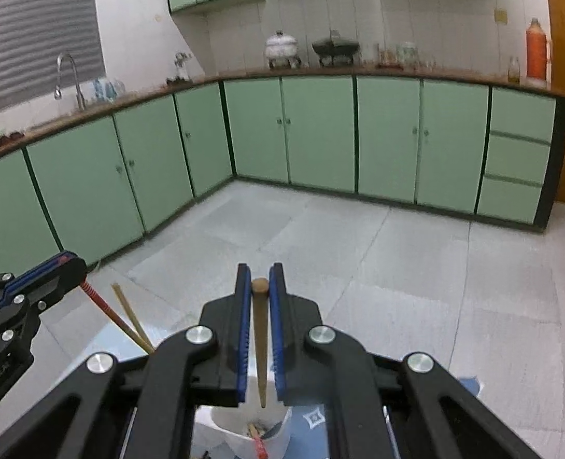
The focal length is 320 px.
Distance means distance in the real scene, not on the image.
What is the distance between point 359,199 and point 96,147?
5.001ft

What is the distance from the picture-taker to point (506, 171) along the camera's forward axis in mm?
1325

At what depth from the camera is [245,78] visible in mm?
1844

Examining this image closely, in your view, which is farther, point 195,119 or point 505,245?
point 195,119

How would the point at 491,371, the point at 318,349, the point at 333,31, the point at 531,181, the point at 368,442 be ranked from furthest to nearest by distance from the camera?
the point at 333,31
the point at 531,181
the point at 491,371
the point at 318,349
the point at 368,442

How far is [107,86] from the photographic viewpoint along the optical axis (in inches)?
67.42

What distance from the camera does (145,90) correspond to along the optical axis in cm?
183.6

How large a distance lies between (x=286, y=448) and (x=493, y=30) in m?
2.198

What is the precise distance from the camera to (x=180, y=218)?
1916 millimetres

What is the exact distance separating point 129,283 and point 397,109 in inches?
63.13

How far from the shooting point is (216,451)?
1.068 ft

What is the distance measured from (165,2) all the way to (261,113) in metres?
1.275

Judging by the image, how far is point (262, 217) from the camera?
1.852 meters

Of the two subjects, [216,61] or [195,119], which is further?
[216,61]

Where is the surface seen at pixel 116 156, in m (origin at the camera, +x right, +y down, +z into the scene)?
(-0.831, -0.351, 1.409)

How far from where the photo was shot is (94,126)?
1.262m

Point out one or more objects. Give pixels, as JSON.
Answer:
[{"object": "plain wooden chopstick", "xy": [259, 350]}, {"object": "red chopstick", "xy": [258, 448]}]

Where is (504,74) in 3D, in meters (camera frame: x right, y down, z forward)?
(1.417, -0.902, 1.448)
